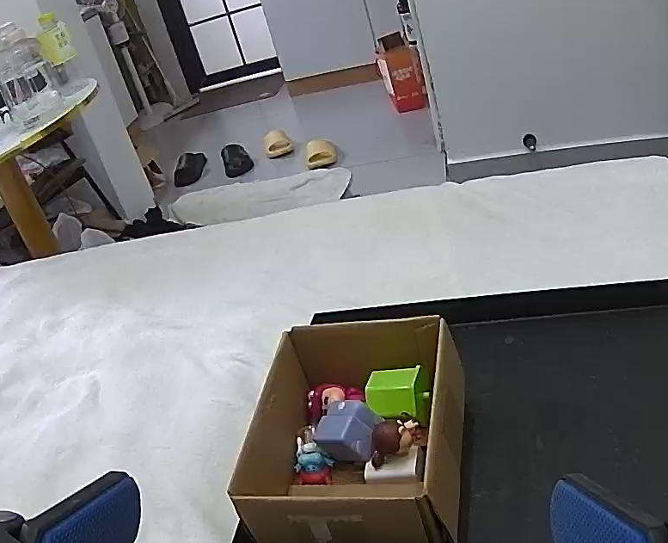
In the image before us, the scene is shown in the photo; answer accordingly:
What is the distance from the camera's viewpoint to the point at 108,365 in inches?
30.72

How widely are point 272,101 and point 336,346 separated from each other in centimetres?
252.2

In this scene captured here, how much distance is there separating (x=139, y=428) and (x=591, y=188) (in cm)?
64.4

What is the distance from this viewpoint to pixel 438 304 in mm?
652

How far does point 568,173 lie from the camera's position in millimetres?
864

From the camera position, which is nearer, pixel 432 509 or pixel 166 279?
pixel 432 509

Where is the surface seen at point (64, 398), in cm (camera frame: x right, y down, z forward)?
(-34.2, 15.6, 74.8)

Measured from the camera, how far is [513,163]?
69.75 inches

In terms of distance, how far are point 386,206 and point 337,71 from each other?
6.851 feet

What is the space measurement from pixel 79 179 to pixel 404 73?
1.23 m

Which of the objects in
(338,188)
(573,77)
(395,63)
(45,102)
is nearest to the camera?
(45,102)

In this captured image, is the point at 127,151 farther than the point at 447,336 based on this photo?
Yes

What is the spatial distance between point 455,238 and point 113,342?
0.47m

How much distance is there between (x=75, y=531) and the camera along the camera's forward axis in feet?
0.32

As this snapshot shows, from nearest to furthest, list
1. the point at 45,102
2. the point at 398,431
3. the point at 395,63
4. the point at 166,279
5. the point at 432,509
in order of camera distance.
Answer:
the point at 432,509, the point at 398,431, the point at 166,279, the point at 45,102, the point at 395,63

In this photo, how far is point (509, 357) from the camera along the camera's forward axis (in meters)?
0.60

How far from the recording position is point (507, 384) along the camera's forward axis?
22.43 inches

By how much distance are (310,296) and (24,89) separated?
71.2cm

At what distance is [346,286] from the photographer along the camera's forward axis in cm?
79.0

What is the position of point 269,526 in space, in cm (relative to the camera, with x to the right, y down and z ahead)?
(-4.7, 18.0, 42.9)

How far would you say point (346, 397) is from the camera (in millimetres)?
561

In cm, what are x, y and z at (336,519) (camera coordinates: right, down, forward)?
(0.1, 16.5, 40.7)

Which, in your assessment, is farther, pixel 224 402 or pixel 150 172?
pixel 150 172
